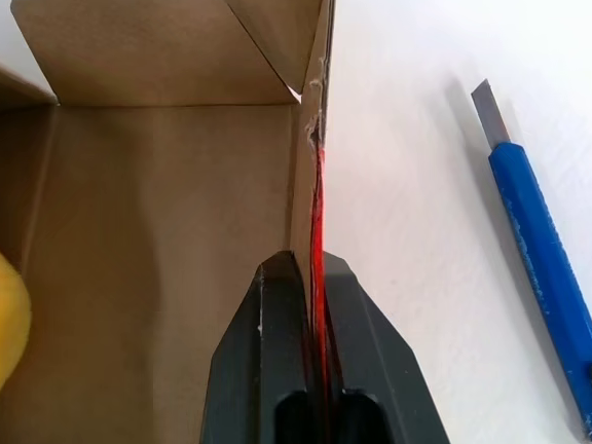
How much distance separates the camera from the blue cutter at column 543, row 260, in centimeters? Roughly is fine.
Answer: 14 centimeters
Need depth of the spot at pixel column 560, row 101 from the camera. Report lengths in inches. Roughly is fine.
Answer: 7 inches
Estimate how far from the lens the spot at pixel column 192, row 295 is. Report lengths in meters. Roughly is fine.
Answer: 0.14 meters
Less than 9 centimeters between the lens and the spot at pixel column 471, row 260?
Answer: no
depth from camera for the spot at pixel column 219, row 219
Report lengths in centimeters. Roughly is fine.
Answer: 15 centimeters
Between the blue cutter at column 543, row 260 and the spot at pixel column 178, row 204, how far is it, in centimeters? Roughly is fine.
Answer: 13 centimeters
